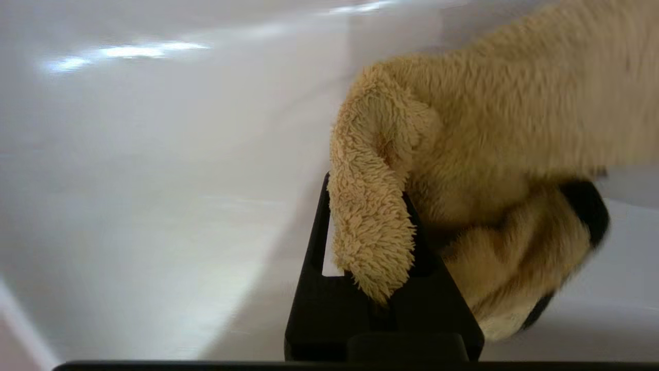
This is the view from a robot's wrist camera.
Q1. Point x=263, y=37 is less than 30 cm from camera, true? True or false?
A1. true

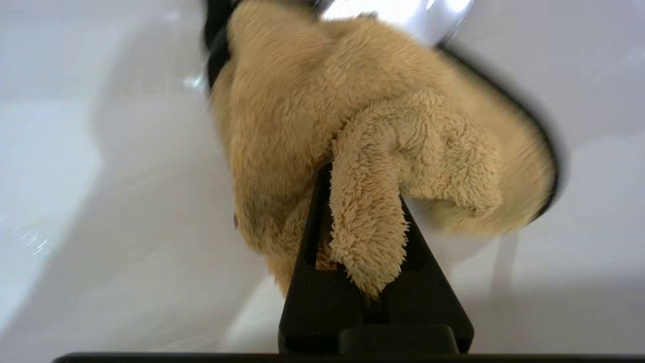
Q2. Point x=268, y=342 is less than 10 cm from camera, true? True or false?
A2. false

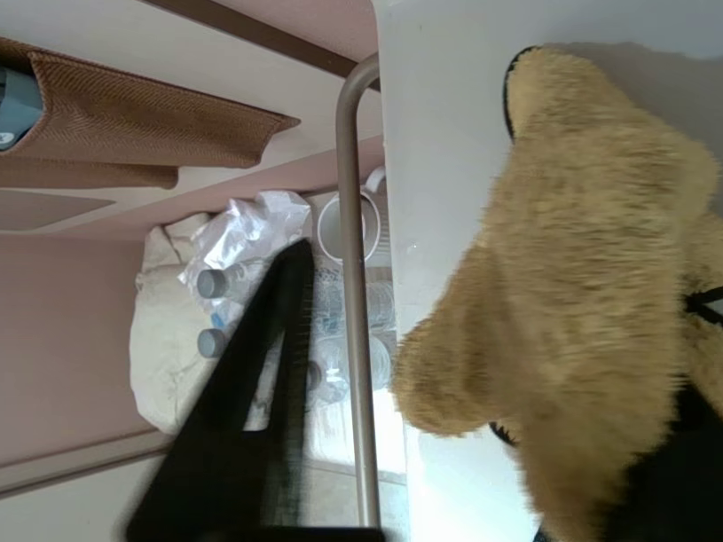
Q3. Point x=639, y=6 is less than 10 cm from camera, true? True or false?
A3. false

